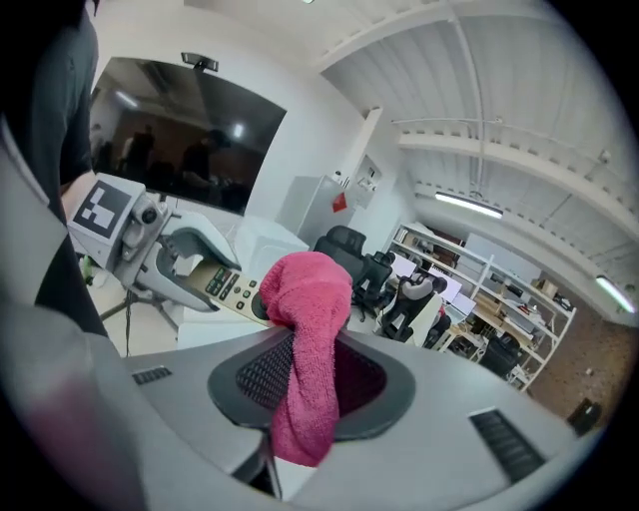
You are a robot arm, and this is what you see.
Length of the straight line joining the spot at pixel x=353, y=269 and the spot at pixel x=363, y=156? (in metres) Roughly is fine. Answer in a sentence.
That's roughly 1.5 m.

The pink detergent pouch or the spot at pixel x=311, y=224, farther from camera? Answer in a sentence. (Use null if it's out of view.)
null

Point to the cloth. (Use null if it's out of view.)
x=305, y=349

how far between the remote at x=226, y=287 and the spot at pixel x=352, y=130
(in metres) Roughly is fine. Tell me briefly. (Use null if it's out of view.)
Roughly 2.3 m in a straight line.

What distance separates the spot at pixel x=200, y=227 from the spot at pixel x=336, y=235? (in metres) Roughly is fine. Tell me briefly.
Somewhere around 1.1 m.

